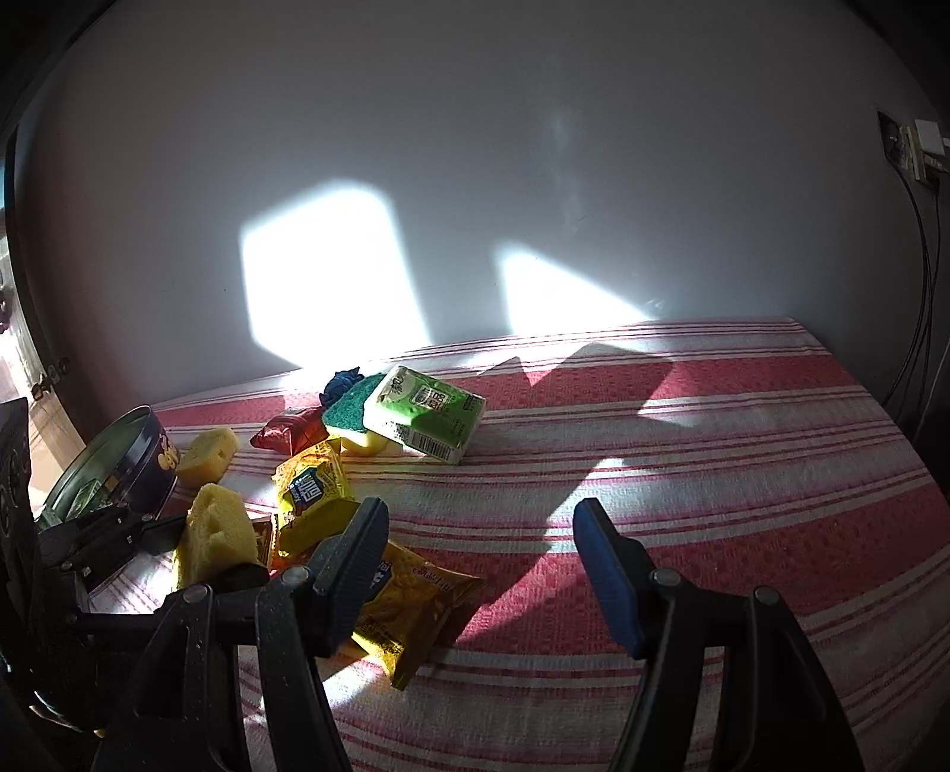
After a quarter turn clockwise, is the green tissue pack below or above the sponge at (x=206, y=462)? below
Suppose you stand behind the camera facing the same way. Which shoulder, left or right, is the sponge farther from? right
